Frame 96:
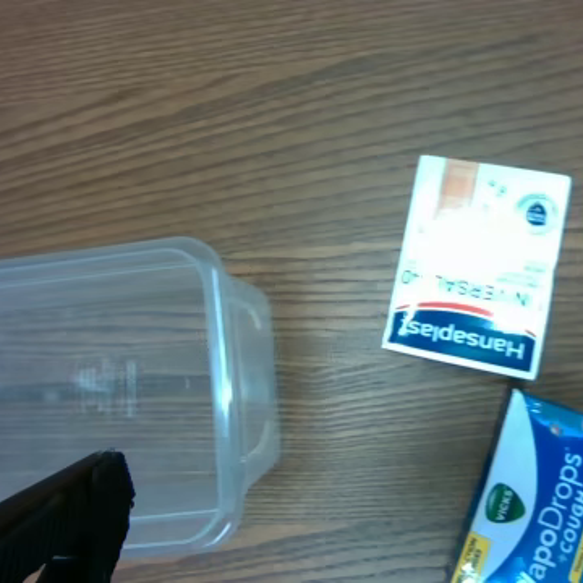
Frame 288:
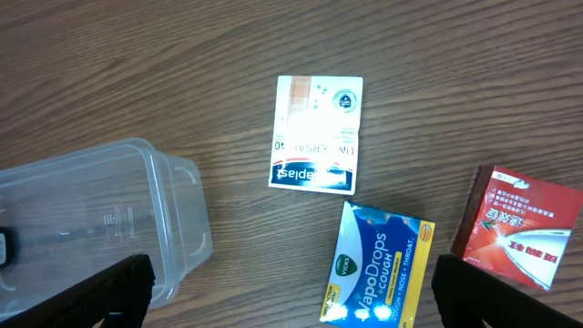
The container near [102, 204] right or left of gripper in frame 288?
left
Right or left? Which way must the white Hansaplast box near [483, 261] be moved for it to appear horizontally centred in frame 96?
left
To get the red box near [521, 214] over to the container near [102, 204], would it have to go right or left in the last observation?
left
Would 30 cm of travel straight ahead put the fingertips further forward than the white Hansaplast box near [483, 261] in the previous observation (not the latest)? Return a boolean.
true
